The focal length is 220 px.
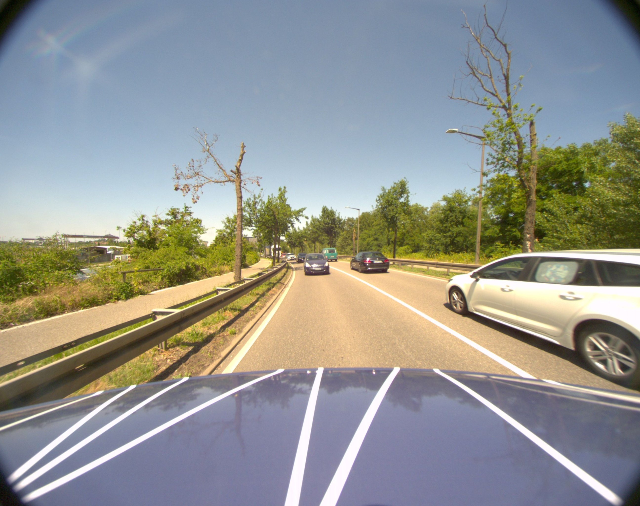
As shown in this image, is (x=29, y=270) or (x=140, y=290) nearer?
(x=29, y=270)

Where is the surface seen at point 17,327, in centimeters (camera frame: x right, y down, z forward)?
(-587, 139, 435)

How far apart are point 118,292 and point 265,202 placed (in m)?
11.5

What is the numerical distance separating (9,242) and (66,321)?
9.38ft

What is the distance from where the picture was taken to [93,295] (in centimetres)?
596

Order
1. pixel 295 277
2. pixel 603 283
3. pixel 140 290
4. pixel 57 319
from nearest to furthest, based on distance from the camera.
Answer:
pixel 603 283 → pixel 57 319 → pixel 140 290 → pixel 295 277

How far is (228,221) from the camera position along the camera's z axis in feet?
99.1

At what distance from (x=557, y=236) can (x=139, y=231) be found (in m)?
26.2

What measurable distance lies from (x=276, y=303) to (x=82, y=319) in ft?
15.2

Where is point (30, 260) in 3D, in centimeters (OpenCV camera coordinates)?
(-843, 13, 652)

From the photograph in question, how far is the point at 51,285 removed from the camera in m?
5.74

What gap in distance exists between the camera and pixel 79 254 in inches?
302

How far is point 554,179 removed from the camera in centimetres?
1822

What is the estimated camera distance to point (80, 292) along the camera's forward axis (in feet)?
19.7

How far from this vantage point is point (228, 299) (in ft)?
15.2

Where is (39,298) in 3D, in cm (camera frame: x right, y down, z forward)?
(-678, 103, 541)

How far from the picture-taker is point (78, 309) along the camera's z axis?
541 centimetres

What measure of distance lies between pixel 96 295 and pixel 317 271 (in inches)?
399

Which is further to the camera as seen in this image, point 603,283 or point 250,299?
point 250,299

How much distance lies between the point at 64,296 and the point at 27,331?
135 cm

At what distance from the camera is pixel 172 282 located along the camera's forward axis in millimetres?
9279

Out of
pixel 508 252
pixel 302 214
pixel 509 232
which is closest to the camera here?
pixel 508 252

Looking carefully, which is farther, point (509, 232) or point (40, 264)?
point (509, 232)
